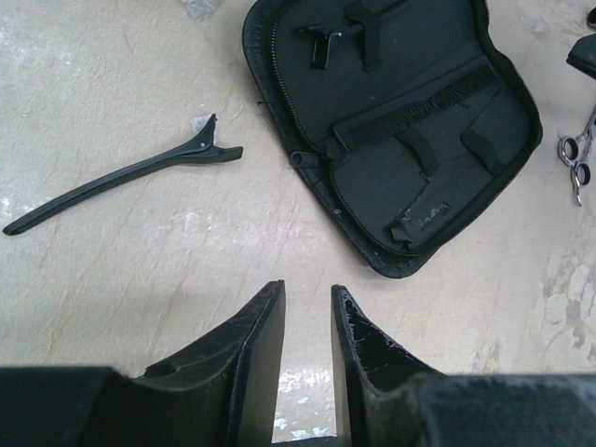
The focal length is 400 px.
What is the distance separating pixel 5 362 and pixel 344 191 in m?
0.193

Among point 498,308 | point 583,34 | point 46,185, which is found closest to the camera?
point 46,185

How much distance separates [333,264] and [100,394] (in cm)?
23.1

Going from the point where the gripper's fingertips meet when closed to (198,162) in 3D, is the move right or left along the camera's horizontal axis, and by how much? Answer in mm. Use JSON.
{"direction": "left", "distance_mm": 57}

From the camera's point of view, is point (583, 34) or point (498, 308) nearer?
point (498, 308)

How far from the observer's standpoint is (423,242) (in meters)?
0.269

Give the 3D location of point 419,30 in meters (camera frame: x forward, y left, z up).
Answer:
(0.285, -0.089, 0.141)

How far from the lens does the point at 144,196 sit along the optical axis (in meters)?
0.217

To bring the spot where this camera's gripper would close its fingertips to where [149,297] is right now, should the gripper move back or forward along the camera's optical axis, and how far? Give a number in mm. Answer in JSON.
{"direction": "forward", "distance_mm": 67}

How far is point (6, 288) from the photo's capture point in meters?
0.191

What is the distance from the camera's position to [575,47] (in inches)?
9.79

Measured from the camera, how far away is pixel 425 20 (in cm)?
28.7

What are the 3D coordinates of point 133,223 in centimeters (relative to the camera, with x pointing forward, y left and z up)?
(21.4, 8.5, 0.0)

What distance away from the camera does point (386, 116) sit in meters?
0.274

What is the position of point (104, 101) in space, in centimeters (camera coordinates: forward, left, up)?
(21.2, 9.8, 6.2)

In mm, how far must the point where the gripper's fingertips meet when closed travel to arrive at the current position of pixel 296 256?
102

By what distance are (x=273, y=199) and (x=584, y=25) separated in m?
0.412

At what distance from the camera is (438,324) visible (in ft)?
0.965

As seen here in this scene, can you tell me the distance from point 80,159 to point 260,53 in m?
0.108

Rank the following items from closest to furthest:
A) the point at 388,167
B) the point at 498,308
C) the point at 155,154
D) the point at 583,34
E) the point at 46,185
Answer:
the point at 46,185
the point at 155,154
the point at 388,167
the point at 498,308
the point at 583,34

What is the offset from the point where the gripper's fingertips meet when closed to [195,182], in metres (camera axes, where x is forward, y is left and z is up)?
(0.080, 0.060, 0.048)

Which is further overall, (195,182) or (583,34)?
(583,34)

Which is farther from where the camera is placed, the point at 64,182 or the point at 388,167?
the point at 388,167

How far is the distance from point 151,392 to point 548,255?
400 mm

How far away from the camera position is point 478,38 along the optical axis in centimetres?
31.8

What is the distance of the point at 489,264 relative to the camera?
321 millimetres

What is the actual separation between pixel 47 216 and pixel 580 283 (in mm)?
440
